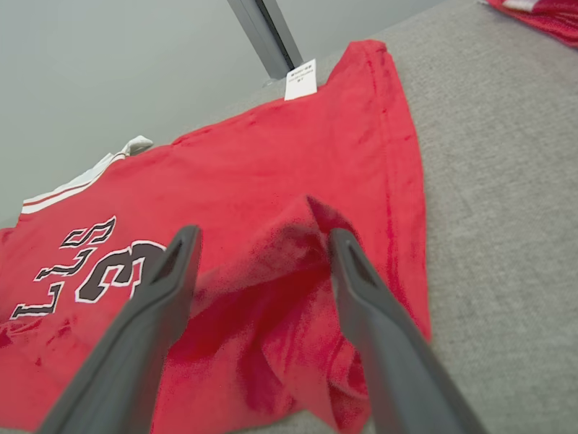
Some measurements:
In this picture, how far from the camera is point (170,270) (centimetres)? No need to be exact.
9 centimetres
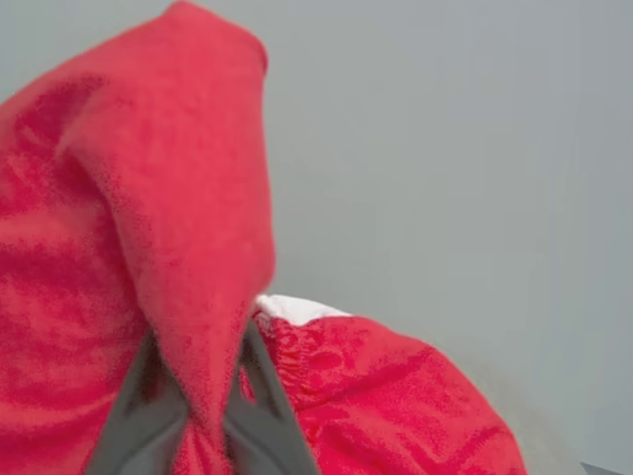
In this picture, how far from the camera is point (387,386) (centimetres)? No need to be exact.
24 centimetres
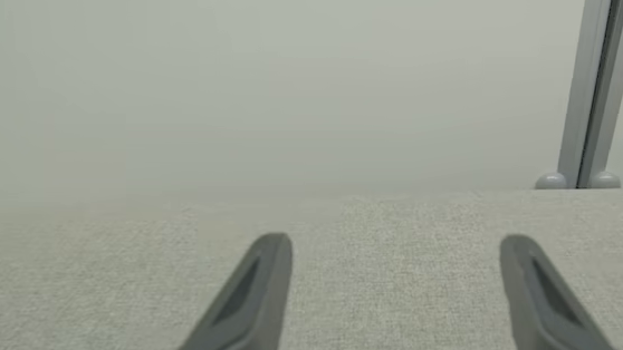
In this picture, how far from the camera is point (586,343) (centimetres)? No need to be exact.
7 centimetres
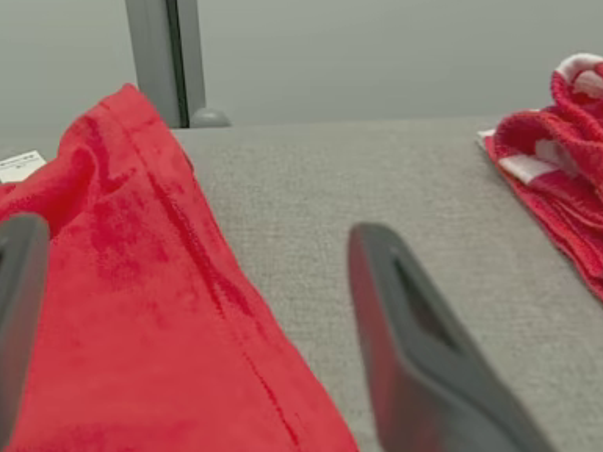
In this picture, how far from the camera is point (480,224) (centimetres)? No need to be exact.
33 centimetres
